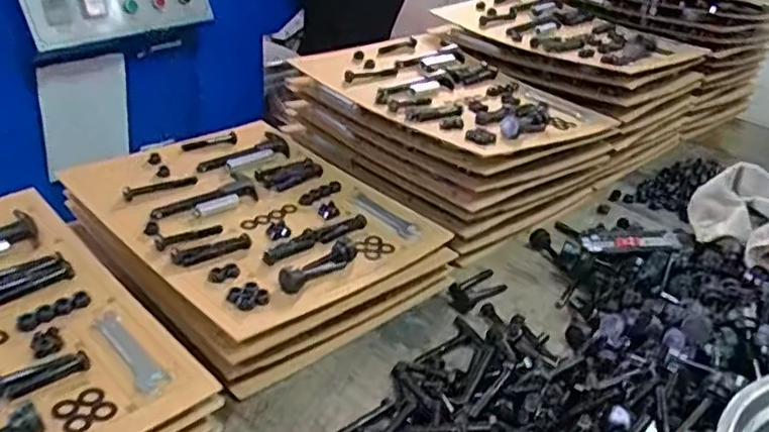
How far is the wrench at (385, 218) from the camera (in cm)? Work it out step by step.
Opposite edges: (354, 197), (416, 235)
Real size across the line of sight ≈ 8.8 cm
Apparent size = √((416 − 354)² + (235 − 197)²) = 73 px
Focal length ≈ 670 px
Distance = focal length × real size ÷ apparent size = 670 × 8.8 ÷ 73 = 80.8 cm
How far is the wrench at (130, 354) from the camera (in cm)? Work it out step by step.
Opposite edges: (98, 317), (159, 389)
Real size across the line of sight ≈ 8.0 cm
Apparent size = √((159 − 98)² + (389 − 317)²) = 94 px
Distance = focal length × real size ÷ apparent size = 670 × 8.0 ÷ 94 = 57.0 cm
